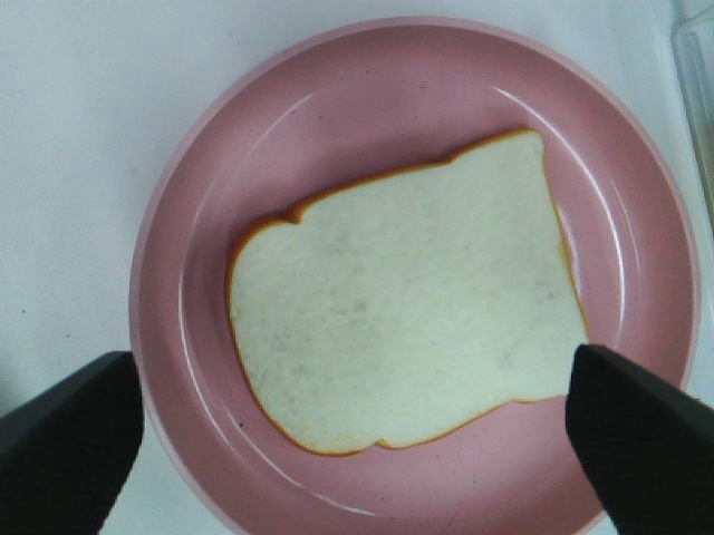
**Question:** Am I, at my fingertips, closer than 0.3 m to the plate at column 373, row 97? (yes/no)
**Answer:** Yes

**Question:** The bread slice closer than 0.14 m to the fingertips? (yes/no)
**Answer:** Yes

